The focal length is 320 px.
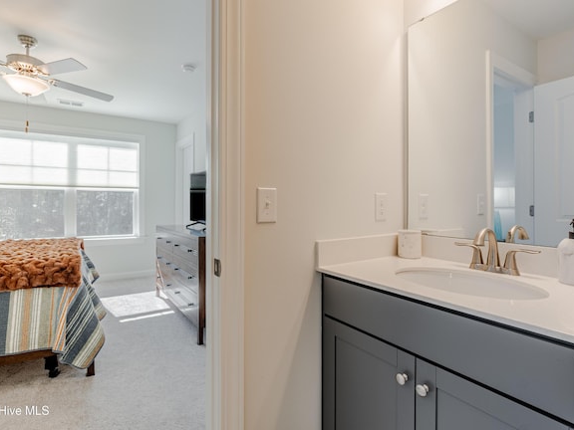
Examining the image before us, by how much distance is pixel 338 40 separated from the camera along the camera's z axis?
1338mm

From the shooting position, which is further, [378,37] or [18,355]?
[18,355]

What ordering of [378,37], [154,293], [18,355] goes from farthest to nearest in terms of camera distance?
[154,293], [18,355], [378,37]

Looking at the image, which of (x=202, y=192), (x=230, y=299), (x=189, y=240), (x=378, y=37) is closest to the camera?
(x=230, y=299)

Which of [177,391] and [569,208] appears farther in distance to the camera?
[177,391]

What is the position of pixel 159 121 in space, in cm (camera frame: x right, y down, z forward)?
(-203, -148, 498)

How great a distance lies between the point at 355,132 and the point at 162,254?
9.28 ft

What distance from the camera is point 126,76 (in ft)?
10.5

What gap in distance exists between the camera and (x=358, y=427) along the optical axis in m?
1.14

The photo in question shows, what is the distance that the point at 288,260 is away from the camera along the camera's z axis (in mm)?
1201

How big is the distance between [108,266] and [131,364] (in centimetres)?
277

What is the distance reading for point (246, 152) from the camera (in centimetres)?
108

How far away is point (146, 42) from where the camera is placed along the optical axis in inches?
101

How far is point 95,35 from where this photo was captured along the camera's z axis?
245 cm

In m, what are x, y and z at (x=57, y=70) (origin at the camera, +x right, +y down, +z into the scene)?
(-1.80, -1.13, 2.42)

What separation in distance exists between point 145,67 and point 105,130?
200cm

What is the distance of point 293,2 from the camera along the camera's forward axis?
1197 mm

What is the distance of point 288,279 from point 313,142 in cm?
54

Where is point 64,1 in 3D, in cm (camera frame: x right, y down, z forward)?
(-146, -140, 203)

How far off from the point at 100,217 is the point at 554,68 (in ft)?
16.7

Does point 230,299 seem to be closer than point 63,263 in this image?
Yes

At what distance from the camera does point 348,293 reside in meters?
1.18

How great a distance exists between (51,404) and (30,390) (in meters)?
0.27
